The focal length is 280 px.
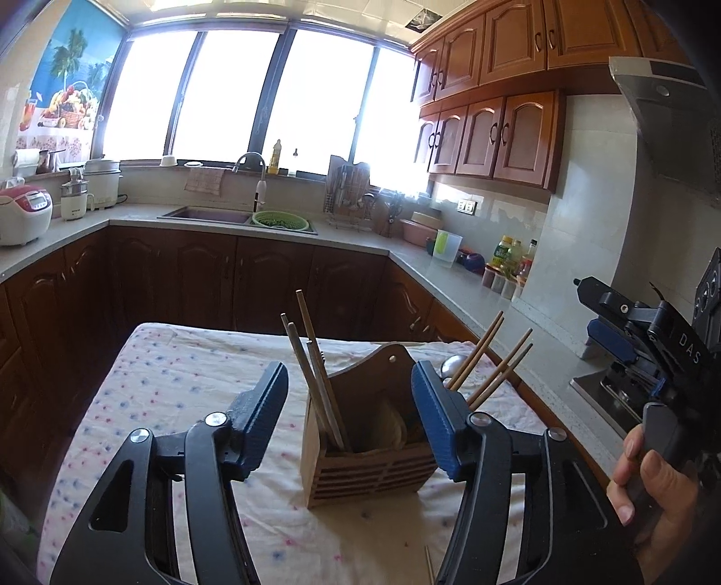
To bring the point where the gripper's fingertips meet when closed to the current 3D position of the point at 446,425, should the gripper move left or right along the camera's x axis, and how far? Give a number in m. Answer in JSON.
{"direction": "right", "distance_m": 0.032}

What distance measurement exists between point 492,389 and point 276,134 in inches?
74.82

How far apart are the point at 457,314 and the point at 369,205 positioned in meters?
1.00

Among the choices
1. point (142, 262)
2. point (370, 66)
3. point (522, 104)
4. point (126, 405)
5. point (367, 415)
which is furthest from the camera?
point (370, 66)

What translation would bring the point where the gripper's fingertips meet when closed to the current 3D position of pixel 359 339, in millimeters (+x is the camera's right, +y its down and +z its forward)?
(68, 200, 1343)

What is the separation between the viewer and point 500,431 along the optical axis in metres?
0.07

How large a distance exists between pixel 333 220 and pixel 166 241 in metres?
0.95

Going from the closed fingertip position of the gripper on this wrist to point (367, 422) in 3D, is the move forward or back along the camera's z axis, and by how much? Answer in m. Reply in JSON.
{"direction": "forward", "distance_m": 0.120}

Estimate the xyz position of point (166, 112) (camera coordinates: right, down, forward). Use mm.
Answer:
(-1262, -1277, 1315)

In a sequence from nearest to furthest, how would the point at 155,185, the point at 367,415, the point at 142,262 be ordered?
the point at 367,415 → the point at 142,262 → the point at 155,185

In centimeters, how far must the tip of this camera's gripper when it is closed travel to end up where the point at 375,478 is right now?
17.5

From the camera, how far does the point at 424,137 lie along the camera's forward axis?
5.091 feet

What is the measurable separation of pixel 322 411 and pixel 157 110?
2.20m

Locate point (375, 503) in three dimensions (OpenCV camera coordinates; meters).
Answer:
(0.033, 0.238, 0.252)

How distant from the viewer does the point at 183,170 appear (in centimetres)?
139.3

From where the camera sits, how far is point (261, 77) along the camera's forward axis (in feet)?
4.59

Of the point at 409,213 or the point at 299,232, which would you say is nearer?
the point at 299,232

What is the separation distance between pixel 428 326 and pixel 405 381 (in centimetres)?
70.8

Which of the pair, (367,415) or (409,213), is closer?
(367,415)

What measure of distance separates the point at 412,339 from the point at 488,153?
87.1 cm

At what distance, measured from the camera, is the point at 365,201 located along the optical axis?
1.54 meters

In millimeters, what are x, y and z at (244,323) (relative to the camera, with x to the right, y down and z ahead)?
(-506, 137, 1300)

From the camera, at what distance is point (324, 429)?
0.643 feet

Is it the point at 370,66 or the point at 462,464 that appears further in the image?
the point at 370,66

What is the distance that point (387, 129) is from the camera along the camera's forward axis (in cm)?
173.3

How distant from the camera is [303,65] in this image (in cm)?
142.3

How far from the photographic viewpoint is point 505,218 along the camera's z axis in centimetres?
123.3
